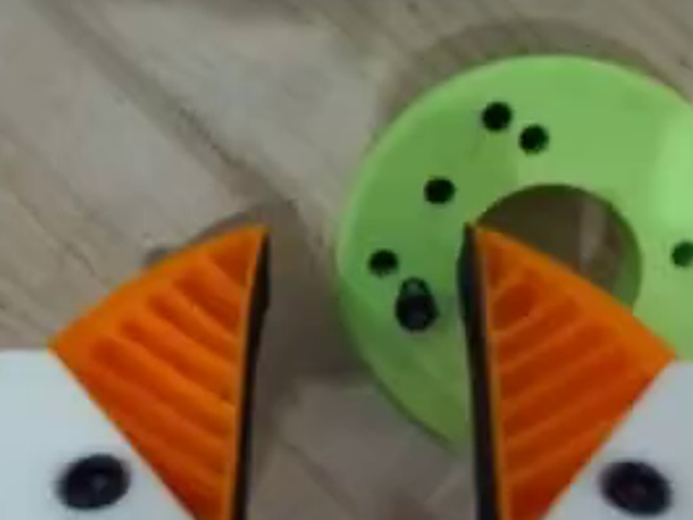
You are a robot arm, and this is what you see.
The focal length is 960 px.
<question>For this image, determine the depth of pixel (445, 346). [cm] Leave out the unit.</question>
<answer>20.7</answer>
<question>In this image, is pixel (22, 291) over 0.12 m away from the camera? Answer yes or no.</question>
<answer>Yes.</answer>
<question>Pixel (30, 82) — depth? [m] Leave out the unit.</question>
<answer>0.218</answer>
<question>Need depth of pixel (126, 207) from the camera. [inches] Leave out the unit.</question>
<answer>8.8</answer>
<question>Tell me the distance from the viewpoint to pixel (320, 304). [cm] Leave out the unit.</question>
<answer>22.5</answer>
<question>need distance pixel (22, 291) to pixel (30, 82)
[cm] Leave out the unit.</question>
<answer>4.9</answer>
